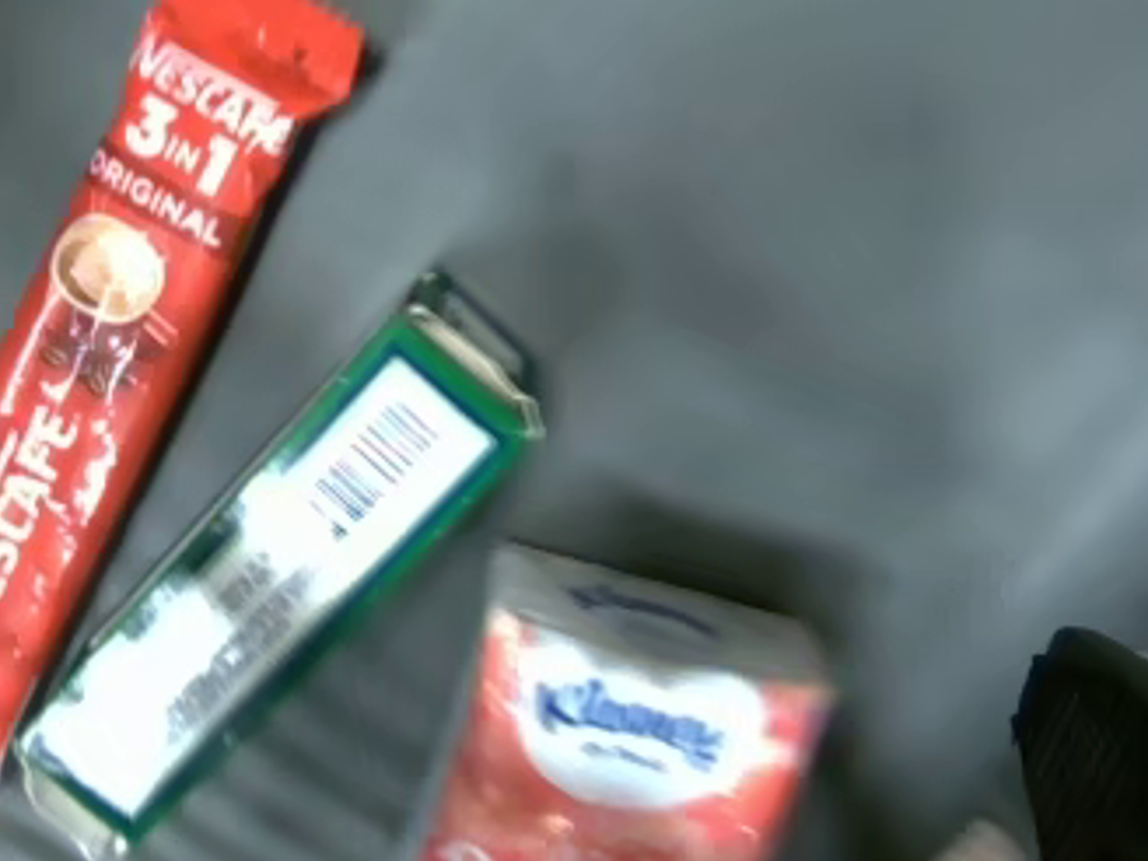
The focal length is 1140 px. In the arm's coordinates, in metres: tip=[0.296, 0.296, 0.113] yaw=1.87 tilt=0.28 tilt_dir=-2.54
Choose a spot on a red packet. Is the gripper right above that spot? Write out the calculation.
Red packet: at (246, 54)
Where the gripper would land: (500, 439)
Gap right in the picture ≈ -0.040 m
Gap up in the picture ≈ 0.054 m
Picture right, in the arm's axes = (cos(yaw), sin(yaw)) = (cos(1.87), sin(1.87)) = (-0.295, 0.956)
Picture up, in the arm's axes = (-sin(yaw), cos(yaw)) = (-0.956, -0.295)
Move = gap right × picture right + gap up × picture up = -0.040 × (-0.295, 0.956) + 0.054 × (-0.956, -0.295) = (-0.040, -0.054) m
New position = tip + move = (0.296, 0.296) + (-0.040, -0.054) = (0.256, 0.242) m
Length of the move = √((-0.040)² + (-0.054)²) = 0.067 m
Lined up (within 0.02 m)? 0.067 ≥ 0.02, so no
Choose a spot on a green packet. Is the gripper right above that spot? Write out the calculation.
Green packet: at (411, 432)
Where the gripper would land: (500, 439)
Gap right in the picture ≈ -0.012 m
Gap up in the picture ≈ 0.001 m
Picture right, in the arm's axes = (cos(yaw), sin(yaw)) = (cos(1.87), sin(1.87)) = (-0.295, 0.956)
Picture up, in the arm's axes = (-sin(yaw), cos(yaw)) = (-0.956, -0.295)
Move = gap right × picture right + gap up × picture up = -0.012 × (-0.295, 0.956) + 0.001 × (-0.956, -0.295) = (0.003, -0.012) m
New position = tip + move = (0.296, 0.296) + (0.003, -0.012) = (0.299, 0.284) m
Length of the move = √(0.003² + (-0.012)²) = 0.012 m
Lined up (within 0.02 m)? 0.012 < 0.02, so yes
